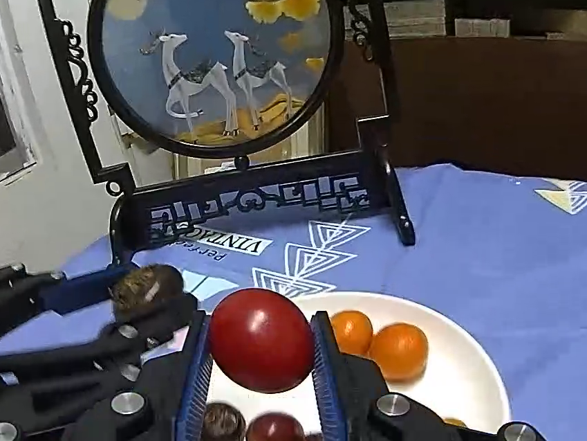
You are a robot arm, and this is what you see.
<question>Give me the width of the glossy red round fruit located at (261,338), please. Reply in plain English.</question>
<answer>Just about 2.8 cm.</answer>
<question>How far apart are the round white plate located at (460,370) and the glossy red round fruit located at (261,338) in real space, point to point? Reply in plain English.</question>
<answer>Roughly 24.1 cm in a straight line.</answer>
